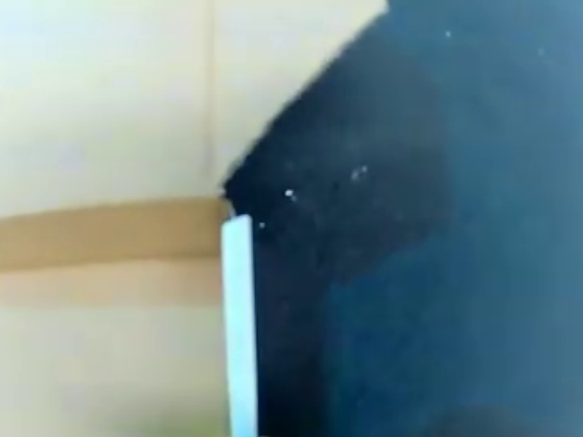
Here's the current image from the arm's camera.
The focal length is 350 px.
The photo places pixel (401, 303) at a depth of 10 cm.
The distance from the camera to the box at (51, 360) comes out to 9 cm.
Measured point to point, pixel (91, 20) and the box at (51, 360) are 15 cm apart.
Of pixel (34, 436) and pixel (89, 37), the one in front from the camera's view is pixel (34, 436).
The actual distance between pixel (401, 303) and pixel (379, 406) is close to 3 cm.
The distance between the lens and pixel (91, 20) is 12 cm.
